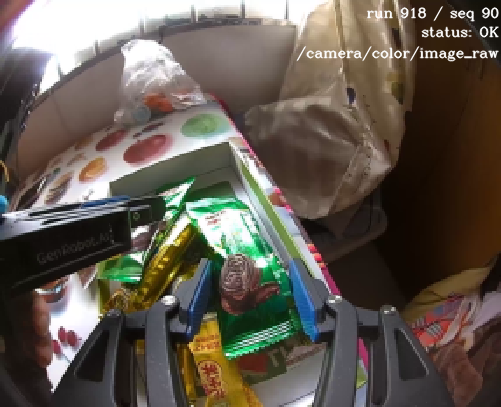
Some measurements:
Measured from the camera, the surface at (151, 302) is 10.0cm away.
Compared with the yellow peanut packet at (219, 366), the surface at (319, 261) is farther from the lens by 7.1cm.
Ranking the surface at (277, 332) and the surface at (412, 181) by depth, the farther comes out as the surface at (412, 181).
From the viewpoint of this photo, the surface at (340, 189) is 40.9cm away.
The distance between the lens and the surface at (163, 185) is 20.2cm.
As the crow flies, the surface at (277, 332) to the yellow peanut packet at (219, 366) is 3.9cm.
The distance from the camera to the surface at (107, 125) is 39.8cm.
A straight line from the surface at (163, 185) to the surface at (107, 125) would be 42.6cm long.
